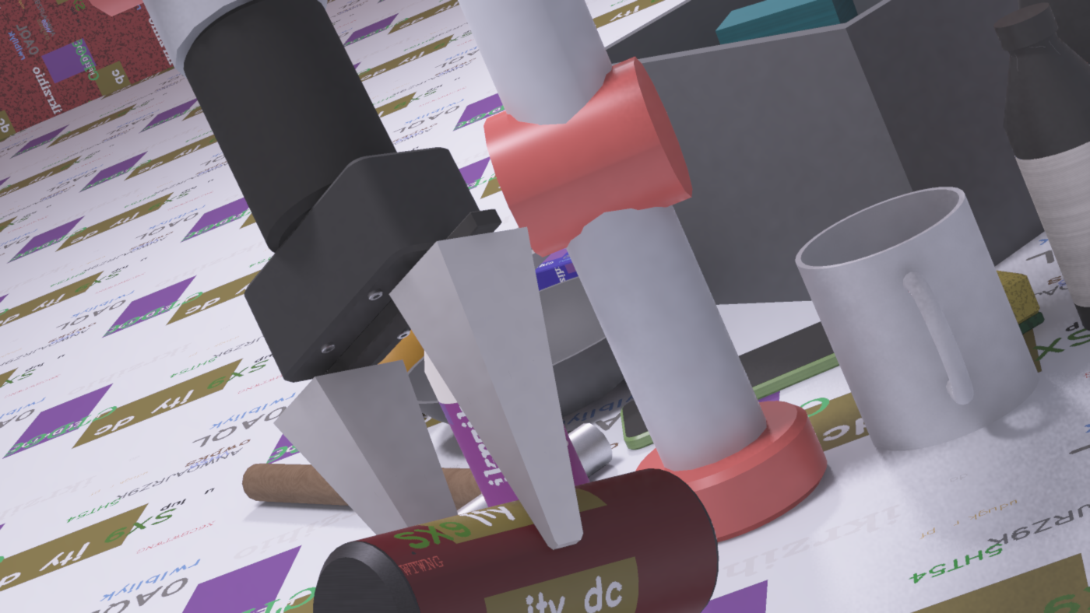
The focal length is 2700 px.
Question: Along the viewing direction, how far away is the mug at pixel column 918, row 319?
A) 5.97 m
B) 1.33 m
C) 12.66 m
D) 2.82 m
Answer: B) 1.33 m

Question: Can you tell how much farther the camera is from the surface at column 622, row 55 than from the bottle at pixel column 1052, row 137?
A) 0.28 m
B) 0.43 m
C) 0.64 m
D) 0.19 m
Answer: B) 0.43 m

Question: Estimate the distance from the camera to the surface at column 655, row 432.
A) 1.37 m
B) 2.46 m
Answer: A) 1.37 m

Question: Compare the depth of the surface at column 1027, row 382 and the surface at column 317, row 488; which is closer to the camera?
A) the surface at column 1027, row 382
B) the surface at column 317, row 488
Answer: A) the surface at column 1027, row 382

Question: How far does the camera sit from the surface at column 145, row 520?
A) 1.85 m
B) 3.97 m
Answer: A) 1.85 m

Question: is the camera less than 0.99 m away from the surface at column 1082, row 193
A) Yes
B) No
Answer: B) No

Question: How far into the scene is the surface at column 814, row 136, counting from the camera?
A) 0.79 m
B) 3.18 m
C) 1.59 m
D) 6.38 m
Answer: C) 1.59 m

